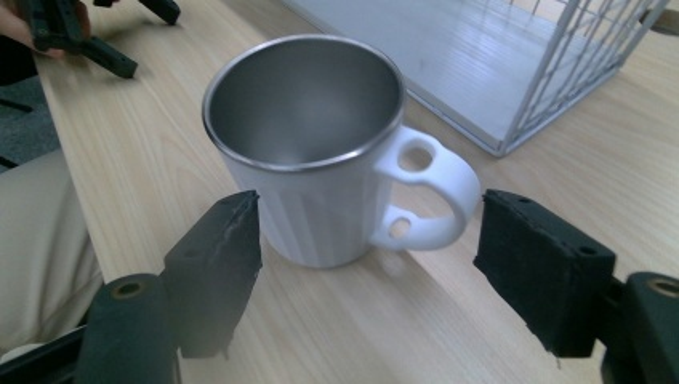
**I'd like the distance from the camera to pixel <31, 312>. (in meters)**
0.321 m

**How far away from the viewer does pixel <287, 359> sit? (in meters)**
0.180 m

**Depth reading at pixel <428, 312>? (in meters)**
0.189 m

**Checking: how far is pixel <151, 181> from my camera right now? (in meters)**
0.255 m

**Distance from camera to pixel <502, 277> minus distance to pixel <143, 292>: what is it? (in meters)**
0.028 m

**Report the depth value at pixel <314, 192>. (in meters)**
0.137 m

